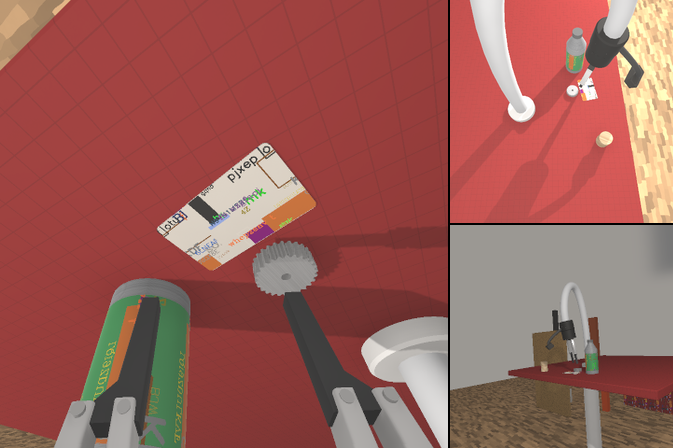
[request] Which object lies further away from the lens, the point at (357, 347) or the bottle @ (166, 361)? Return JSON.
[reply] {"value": "point at (357, 347)"}
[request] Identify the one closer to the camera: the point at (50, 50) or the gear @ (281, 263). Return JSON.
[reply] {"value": "point at (50, 50)"}
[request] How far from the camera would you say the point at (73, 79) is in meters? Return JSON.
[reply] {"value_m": 0.115}
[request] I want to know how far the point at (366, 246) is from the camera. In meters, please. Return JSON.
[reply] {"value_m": 0.192}
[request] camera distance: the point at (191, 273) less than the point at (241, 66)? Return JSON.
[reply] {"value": false}
